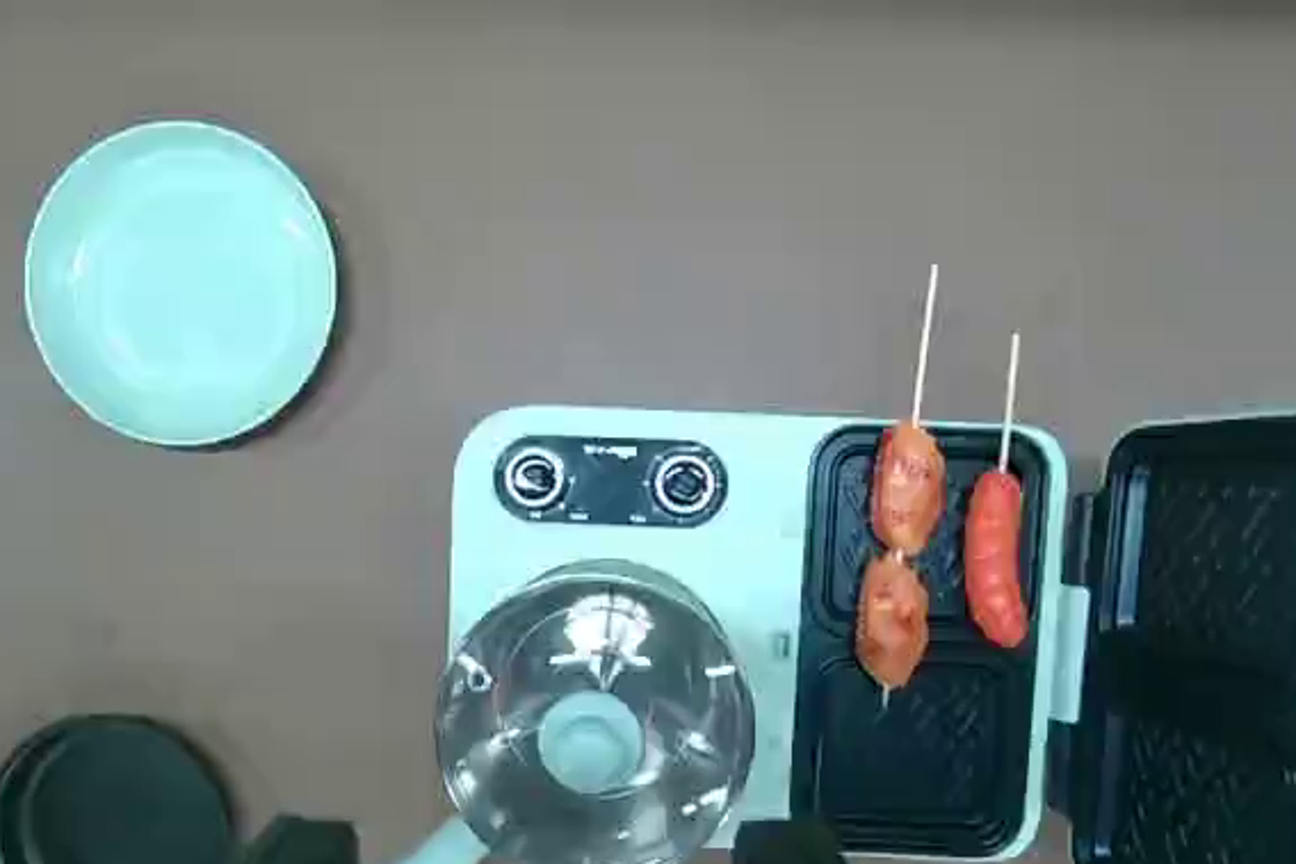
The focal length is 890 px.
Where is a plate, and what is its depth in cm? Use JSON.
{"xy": [183, 279], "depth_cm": 55.8}
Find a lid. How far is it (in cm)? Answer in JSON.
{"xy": [1217, 685], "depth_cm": 40.4}
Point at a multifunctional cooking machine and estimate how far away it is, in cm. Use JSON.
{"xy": [624, 488], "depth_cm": 50.9}
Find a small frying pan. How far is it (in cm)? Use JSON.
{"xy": [106, 828], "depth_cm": 58.7}
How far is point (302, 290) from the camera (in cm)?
55.4
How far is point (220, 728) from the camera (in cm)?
58.3
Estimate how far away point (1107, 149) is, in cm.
53.8
